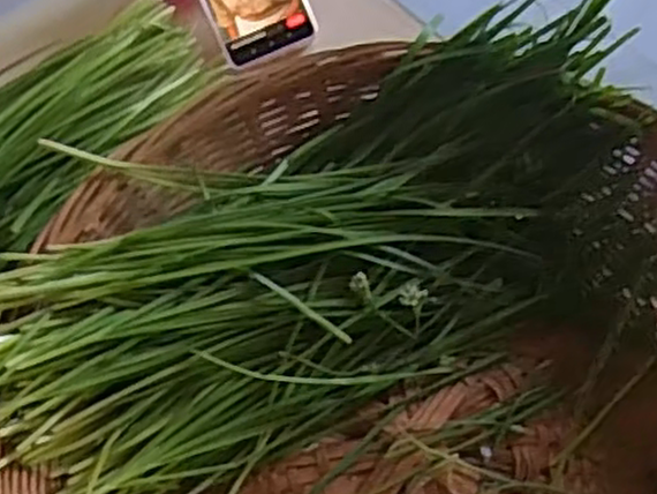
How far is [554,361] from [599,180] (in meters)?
0.120

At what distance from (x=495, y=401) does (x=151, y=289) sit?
0.734 ft

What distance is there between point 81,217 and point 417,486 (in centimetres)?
26.1

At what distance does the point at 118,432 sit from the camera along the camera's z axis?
1.558 feet

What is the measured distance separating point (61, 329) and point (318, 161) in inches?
8.00

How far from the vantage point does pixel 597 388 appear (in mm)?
537

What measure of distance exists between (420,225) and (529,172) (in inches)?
3.20

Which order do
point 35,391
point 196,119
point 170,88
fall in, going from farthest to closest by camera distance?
point 170,88 > point 196,119 > point 35,391

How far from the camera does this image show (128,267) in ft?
1.595

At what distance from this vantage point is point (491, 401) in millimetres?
531

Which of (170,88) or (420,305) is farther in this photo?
(170,88)

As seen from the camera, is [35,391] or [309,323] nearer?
[35,391]

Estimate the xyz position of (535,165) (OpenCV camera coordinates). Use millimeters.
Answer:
(133, -51, 565)

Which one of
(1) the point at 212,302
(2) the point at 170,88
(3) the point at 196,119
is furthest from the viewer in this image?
(2) the point at 170,88

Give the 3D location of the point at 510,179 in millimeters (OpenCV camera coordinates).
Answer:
(117, -43, 565)

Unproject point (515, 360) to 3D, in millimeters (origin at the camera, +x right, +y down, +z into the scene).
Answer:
(119, 73, 544)

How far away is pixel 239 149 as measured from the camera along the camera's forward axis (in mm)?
575

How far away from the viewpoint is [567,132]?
1.835 feet

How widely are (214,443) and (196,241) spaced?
12.2cm

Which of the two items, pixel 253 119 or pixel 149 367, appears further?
pixel 253 119

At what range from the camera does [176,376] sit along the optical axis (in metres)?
0.490

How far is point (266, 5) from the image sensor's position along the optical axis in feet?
2.223

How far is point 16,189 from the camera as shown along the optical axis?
57.7 cm
